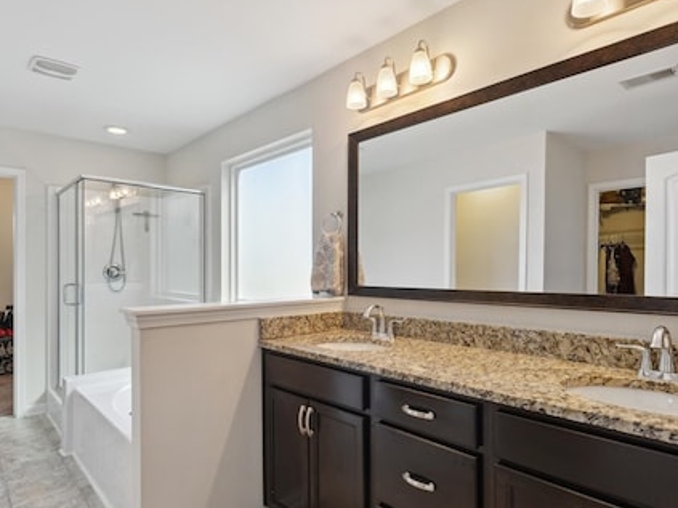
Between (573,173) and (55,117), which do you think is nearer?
(573,173)

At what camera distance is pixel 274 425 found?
1.95 m

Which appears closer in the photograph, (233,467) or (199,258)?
(233,467)

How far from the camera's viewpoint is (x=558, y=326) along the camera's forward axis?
1636 millimetres

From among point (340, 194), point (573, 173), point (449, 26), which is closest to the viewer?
point (573, 173)

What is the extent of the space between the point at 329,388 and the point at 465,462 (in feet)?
1.97

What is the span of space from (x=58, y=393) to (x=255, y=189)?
218 centimetres

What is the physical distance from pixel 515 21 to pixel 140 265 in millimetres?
3175

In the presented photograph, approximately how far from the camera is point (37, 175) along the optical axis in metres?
3.61

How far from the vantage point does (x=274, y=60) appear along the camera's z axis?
245 cm

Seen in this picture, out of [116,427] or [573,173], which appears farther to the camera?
[116,427]

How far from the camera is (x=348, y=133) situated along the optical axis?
2454 millimetres

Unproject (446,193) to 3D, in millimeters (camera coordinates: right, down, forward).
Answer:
(491, -275, 2022)

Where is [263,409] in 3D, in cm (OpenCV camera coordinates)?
(-36, 74, 201)

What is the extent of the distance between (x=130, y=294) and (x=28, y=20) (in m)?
2.13

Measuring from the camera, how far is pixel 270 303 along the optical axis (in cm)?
205

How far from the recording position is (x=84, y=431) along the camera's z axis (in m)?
2.52

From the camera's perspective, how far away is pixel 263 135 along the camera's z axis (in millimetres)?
3073

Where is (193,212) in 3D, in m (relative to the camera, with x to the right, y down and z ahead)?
(-1.25, -0.35, 3.71)

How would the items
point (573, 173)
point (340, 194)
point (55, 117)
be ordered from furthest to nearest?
point (55, 117), point (340, 194), point (573, 173)

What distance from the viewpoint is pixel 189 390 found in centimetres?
178

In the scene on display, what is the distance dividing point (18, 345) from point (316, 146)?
2.96 m

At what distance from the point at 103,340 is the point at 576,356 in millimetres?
3301
